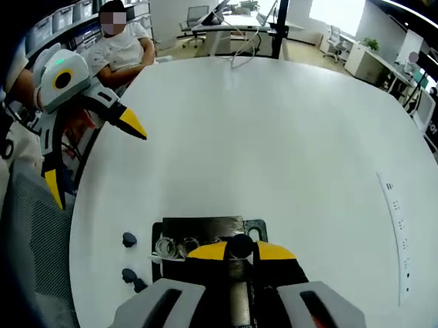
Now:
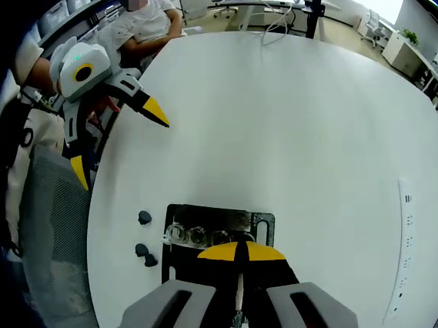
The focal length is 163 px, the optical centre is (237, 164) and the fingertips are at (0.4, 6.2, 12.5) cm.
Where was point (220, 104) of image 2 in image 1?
[196, 122]
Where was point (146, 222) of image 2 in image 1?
[131, 244]
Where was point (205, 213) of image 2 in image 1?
[195, 224]
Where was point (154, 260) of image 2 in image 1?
[143, 284]
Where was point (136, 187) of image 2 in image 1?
[118, 209]
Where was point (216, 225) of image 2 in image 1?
[209, 234]
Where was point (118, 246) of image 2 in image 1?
[104, 274]
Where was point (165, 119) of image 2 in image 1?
[142, 131]
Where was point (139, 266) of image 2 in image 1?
[128, 293]
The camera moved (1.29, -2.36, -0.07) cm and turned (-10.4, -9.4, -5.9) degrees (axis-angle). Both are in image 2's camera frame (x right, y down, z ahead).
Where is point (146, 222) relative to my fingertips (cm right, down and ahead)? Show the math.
Match in image 1: (131, 244)
Lens distortion: too large to triangulate
Depth by eye ≈ 18.7 cm
Right of the camera ≈ -12.5 cm
Down from the camera ≈ 7.9 cm
From the fingertips = (right, down, depth) - fingertips = (-12.5, 7.9, 18.7) - (0.4, 6.2, 12.5) = (-12.9, 1.7, 6.2) cm
Between the fingers? no
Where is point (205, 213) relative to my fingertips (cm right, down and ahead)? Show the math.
Match in image 1: (195, 224)
Lens distortion: small
With the camera's turn undone = (195, 224) rotated by (10.4, 9.4, 5.9) degrees = (220, 188)
Shift in y = 188 - 213 = -25 px
Pixels from centre = 188 - 164 = 24 px
Depth = (focal length × move down - pixels from centre × move ahead) / shift = (163 × (-2.36) - 24 × (-0.07)) / (-25) = (-384.68 - (-1.68)) / (-25) = -383 / (-25) = 15.3 cm
Right of the camera ≈ -3.2 cm
Down from the camera ≈ 4.8 cm
From the fingertips = (right, down, depth) - fingertips = (-3.2, 4.8, 15.3) - (0.4, 6.2, 12.5) = (-3.6, -1.4, 2.8) cm
Between the fingers? no
